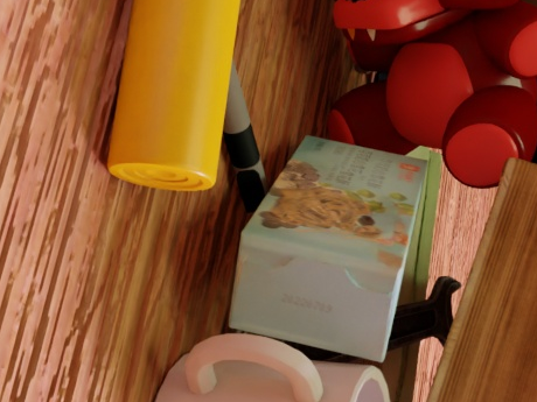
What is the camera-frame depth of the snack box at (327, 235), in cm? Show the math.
Opposite edges: (346, 143), (300, 345)
Physical size parallel to the image plane ≈ 10.7 cm
Size in pixels = √((346 - 300)² + (345 - 143)²) = 207 px
Focal length ≈ 1070 px
Distance = focal length · physical size / size in pixels = 1070 · 10.7 / 207 = 55.3 cm
